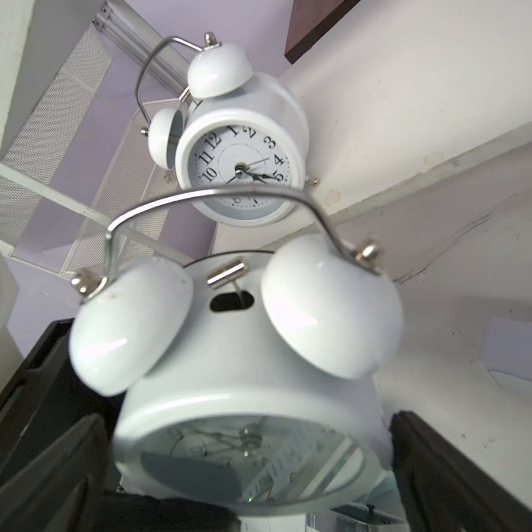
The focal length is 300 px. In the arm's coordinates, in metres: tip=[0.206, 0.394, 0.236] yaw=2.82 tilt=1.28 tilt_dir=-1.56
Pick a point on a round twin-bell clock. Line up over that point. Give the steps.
Round twin-bell clock: pixel (243, 346)
Spot straight below the gripper: (348, 450)
Error right in the image ~ 0.024 m (as if seen from straight overhead; perspective puts the point's pixel left of the landing spot)
Error up in the image ~ 0.011 m
Image right, in the arm's axes = (cos(yaw), sin(yaw)) = (cos(2.82), sin(2.82)) = (-0.949, 0.316)
Image up, in the arm's axes = (-sin(yaw), cos(yaw)) = (-0.316, -0.949)
Move = error right * image right + error up * image up = 0.024 * (-0.949, 0.316) + 0.011 * (-0.316, -0.949) = (-0.026, -0.003) m
Goal = tip + move = (0.206, 0.394) + (-0.026, -0.003) = (0.180, 0.391) m
Distance to move = sqrt((-0.026)**2 + (-0.003)**2) = 0.026 m
Lined up already (within 0.02 m)? 0.026 >= 0.02, so no
